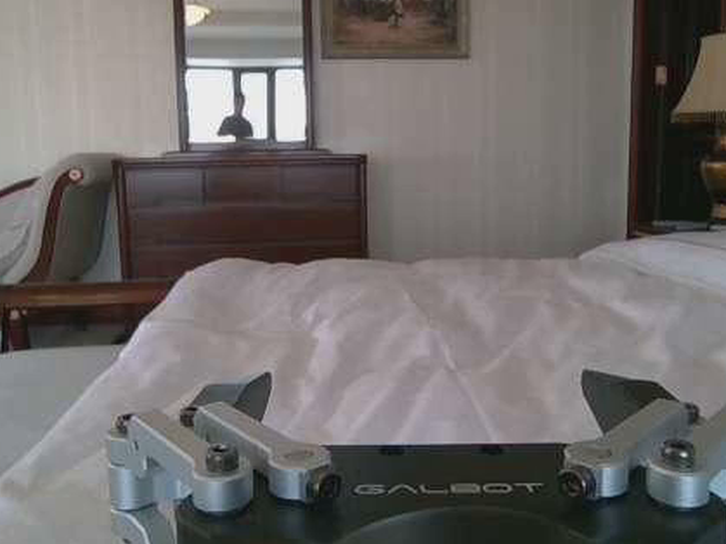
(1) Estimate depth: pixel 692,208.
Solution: That's 3.65 m.
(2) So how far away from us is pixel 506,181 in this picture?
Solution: The camera is 3.83 m from pixel 506,181.
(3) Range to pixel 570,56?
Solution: Approximately 3.74 m.
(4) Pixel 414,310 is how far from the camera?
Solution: Maybe 1.20 m.
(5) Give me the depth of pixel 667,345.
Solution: Estimated at 0.99 m.
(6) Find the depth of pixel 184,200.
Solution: Maybe 3.19 m.
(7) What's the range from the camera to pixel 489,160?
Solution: I'd say 3.80 m.
